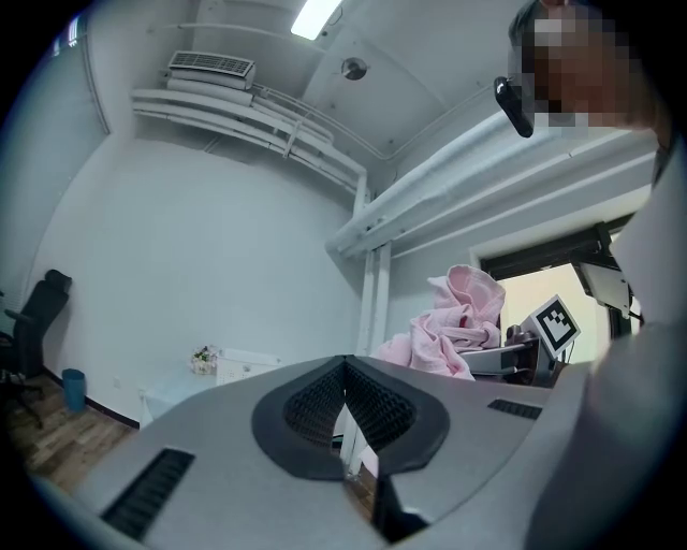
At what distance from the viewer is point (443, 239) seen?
3.241 feet

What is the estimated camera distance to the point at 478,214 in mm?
818

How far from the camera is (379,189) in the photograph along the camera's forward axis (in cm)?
131.6

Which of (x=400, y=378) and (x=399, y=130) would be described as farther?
(x=399, y=130)

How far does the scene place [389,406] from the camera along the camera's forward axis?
62 millimetres

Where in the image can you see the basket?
(244,363)

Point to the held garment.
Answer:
[452, 329]

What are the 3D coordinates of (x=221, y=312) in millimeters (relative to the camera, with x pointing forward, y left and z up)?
(831, 746, -216)

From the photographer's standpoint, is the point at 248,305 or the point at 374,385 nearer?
the point at 374,385

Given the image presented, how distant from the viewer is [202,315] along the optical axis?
2.500ft

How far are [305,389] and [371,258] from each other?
1183 millimetres

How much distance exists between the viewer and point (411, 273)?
3.727 feet

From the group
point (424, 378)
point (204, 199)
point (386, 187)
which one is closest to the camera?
point (424, 378)

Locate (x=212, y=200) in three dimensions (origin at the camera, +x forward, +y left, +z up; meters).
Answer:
(0.875, 0.921, 0.530)

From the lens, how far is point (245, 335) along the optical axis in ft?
2.885

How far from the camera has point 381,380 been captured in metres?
0.073

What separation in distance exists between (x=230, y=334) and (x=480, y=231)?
1656 millimetres

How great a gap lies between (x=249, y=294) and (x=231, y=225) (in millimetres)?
490

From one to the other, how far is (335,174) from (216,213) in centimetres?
92.1
